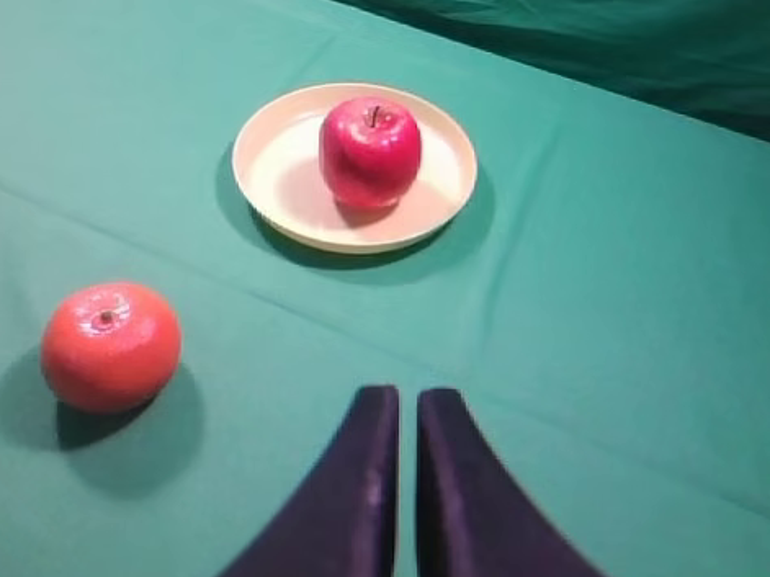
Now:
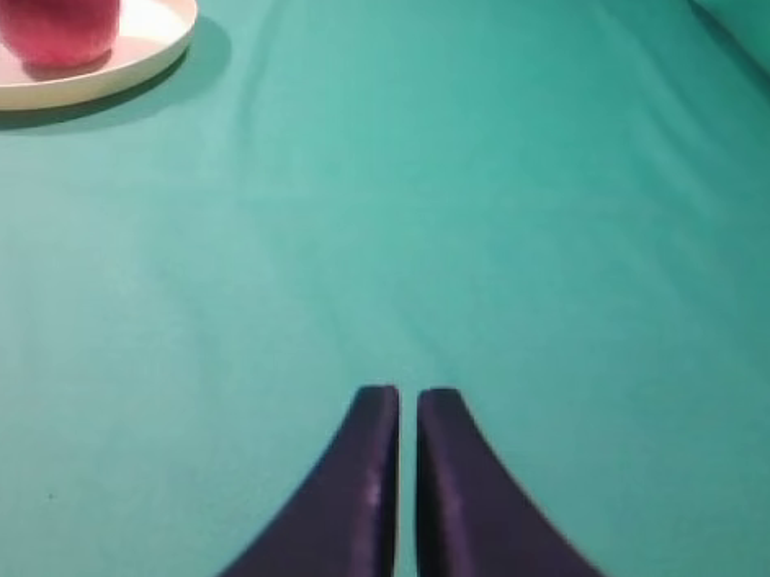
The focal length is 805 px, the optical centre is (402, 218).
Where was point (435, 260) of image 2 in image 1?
[610, 515]
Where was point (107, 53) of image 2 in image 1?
[398, 202]
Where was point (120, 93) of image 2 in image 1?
[400, 245]
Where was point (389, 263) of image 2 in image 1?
[573, 506]
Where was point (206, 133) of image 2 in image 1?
[458, 311]
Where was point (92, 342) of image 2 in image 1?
hidden
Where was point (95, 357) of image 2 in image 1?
hidden
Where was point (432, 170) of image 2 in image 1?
[630, 411]
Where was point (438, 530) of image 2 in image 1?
on the gripper
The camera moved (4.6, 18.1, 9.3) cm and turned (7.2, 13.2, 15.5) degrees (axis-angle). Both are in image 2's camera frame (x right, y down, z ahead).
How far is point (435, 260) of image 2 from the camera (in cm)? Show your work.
In image 1: (610, 515)
Lens distortion: small
Without the rotation = (610, 515) rotated by (-7.2, -13.2, -15.5) degrees = (513, 575)
Shift in y = 575 - 260 = 315 px
Pixels from centre = 575 - 218 = 357 px
Depth = (focal length * move down - pixels from centre * move ahead) / shift = (805 * 18.1 - 357 * 9.3) / 315 = (14570.5 - 3320.1) / 315 = 11250.4 / 315 = 35.7 cm
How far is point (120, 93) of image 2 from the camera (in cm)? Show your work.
In image 1: (400, 245)
Lens distortion: small
Without the rotation = (400, 245) rotated by (-7.2, -13.2, -15.5) degrees = (234, 374)
Shift in y = 374 - 93 = 281 px
Pixels from centre = 374 - 218 = 156 px
Depth = (focal length * move down - pixels from centre * move ahead) / shift = (805 * 18.1 - 156 * 9.3) / 281 = (14570.5 - 1450.8) / 281 = 13119.7 / 281 = 46.7 cm
